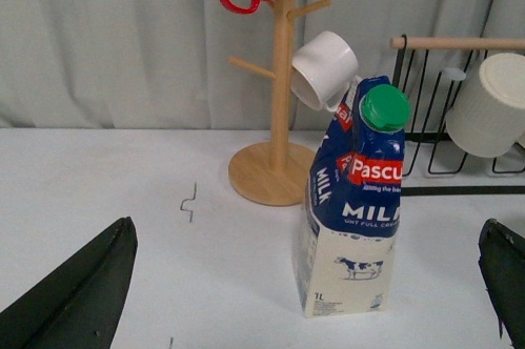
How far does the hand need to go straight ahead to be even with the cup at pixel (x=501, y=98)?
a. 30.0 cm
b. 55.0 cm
a. 30.0 cm
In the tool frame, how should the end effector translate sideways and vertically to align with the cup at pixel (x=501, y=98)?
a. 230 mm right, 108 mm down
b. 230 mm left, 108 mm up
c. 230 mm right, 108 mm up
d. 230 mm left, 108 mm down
a. 230 mm right, 108 mm down
